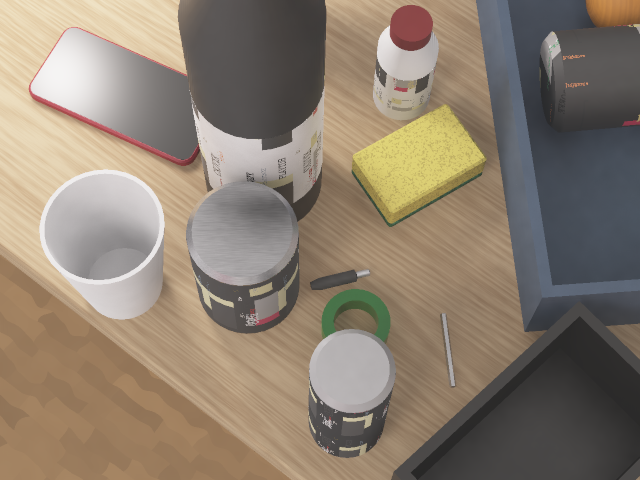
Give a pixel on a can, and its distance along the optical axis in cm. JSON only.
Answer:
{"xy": [245, 256], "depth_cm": 82.9}

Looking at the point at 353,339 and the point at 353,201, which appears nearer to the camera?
the point at 353,339

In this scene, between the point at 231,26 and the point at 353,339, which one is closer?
the point at 231,26

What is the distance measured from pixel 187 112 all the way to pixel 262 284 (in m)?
0.207

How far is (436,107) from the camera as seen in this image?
99.5 cm

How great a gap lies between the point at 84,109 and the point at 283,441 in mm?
300

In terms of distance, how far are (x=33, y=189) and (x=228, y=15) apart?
0.313 m

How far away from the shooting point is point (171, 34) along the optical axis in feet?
3.337

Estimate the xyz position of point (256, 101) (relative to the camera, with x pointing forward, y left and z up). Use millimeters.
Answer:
(764, 38, 83)

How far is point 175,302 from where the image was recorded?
0.933 meters

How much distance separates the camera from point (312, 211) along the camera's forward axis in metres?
0.961

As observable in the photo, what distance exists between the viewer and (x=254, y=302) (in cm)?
85.9

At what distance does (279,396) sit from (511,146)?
246 mm

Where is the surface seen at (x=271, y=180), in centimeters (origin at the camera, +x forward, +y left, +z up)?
(87.1, 3.3, 4.1)

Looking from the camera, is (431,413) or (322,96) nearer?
(322,96)

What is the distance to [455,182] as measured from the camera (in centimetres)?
95.1

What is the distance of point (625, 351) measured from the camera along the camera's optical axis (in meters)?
0.845

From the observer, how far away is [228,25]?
71.8cm
